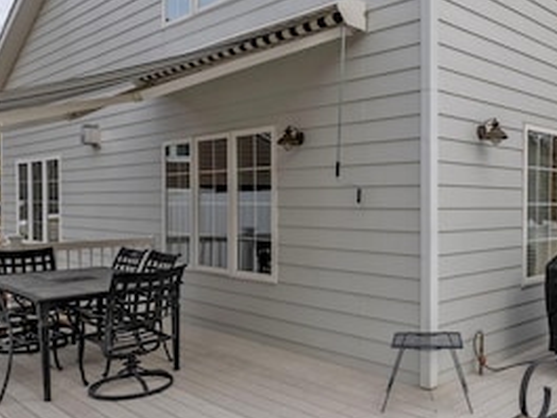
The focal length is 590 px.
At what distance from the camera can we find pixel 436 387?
4.47 m

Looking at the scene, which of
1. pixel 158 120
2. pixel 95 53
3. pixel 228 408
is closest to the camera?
pixel 228 408

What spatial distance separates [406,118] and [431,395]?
221 centimetres

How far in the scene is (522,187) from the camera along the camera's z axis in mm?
5374

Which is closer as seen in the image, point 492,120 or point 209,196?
point 492,120

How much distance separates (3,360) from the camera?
6.32 meters

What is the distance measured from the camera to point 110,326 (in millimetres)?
4873

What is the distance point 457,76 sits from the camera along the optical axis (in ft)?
15.3

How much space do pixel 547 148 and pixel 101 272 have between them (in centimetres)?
474

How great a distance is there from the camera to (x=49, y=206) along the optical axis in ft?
38.1

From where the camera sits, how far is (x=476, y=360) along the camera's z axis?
4895 millimetres

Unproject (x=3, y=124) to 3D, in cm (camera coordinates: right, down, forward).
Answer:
(-244, -78, 623)

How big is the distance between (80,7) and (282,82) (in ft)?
18.7

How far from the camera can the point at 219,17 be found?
706 centimetres

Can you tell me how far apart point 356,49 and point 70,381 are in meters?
3.70

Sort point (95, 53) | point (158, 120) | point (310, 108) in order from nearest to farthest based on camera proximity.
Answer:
1. point (310, 108)
2. point (158, 120)
3. point (95, 53)

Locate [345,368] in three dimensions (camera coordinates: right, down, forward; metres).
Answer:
(0.63, 1.42, 5.21)

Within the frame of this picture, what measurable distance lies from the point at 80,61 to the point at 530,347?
27.1 feet

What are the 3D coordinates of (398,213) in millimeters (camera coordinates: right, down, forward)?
(1011, 35, 4780)

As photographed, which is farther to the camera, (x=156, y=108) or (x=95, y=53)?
(x=95, y=53)

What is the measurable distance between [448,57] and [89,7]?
719 cm

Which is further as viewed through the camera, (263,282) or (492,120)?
(263,282)

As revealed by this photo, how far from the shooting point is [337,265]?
5.40 m
